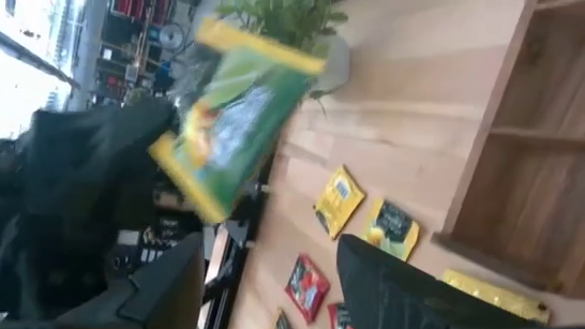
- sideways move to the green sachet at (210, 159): left: 2.4 cm
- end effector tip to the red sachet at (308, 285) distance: 37.3 cm
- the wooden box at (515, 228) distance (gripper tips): 21.9 cm
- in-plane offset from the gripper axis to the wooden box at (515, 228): right: 17.7 cm, down: 5.2 cm
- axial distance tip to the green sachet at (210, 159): 3.9 cm
